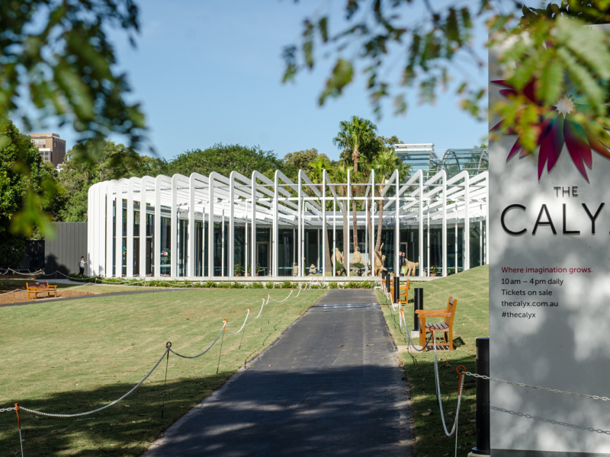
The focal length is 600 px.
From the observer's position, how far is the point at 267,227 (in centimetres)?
4413

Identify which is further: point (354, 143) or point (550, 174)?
point (354, 143)

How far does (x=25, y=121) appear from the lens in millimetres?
2148

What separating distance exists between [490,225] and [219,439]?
354cm

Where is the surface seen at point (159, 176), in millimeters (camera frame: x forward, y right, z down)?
(29766, -7179, -2582)

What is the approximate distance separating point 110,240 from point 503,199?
33.3 metres

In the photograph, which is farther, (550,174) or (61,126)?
(550,174)

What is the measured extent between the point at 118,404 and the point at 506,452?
5147 mm

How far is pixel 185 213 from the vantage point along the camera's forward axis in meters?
38.5

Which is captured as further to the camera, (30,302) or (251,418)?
(30,302)

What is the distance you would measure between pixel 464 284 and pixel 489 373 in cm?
1648

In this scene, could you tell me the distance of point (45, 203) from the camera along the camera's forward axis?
7.42ft

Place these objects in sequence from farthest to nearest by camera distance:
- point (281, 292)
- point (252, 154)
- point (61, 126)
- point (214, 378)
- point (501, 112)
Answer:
point (252, 154) > point (281, 292) > point (214, 378) > point (501, 112) > point (61, 126)

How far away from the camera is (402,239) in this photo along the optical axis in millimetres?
44691

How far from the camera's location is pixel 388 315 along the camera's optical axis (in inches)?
659

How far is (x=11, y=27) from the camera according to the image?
2.27 metres

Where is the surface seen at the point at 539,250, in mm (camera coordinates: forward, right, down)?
(5286, 2076, 199)

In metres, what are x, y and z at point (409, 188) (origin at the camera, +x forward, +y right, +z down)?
(46.37, 8.12, -3.10)

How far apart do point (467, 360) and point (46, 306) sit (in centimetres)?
1683

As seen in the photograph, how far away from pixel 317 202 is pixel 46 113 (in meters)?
43.7

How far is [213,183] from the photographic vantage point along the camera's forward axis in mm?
32472

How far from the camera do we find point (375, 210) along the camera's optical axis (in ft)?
144

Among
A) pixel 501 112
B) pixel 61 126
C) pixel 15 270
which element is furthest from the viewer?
pixel 15 270
